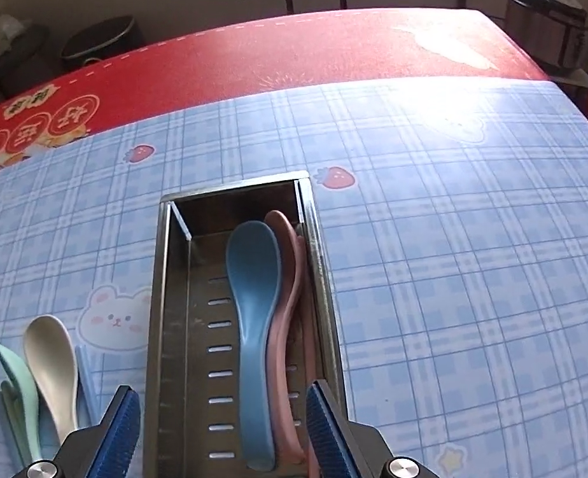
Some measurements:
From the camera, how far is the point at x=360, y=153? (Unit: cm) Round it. 31
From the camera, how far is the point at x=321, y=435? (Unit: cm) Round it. 10
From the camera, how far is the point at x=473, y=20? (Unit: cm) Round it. 48
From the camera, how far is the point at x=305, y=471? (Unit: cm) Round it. 18
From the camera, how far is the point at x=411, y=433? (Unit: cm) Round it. 19
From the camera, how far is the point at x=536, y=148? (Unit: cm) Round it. 31
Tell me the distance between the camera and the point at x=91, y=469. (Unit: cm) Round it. 7
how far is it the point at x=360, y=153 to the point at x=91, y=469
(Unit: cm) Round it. 29
